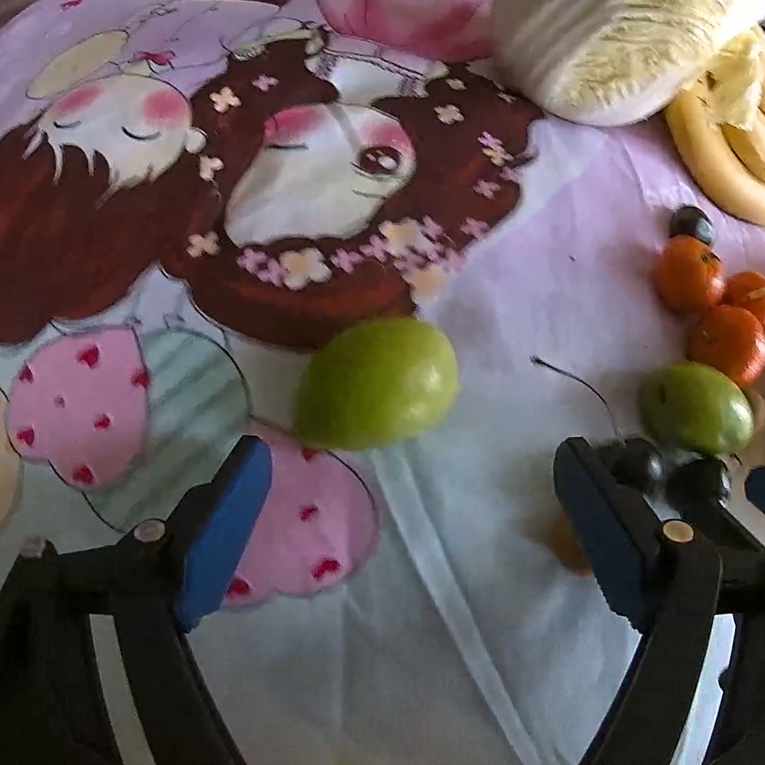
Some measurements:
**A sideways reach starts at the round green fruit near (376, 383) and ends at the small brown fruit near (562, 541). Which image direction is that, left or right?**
Right.

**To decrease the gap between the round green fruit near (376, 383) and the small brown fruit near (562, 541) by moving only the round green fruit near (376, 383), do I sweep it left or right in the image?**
Right.

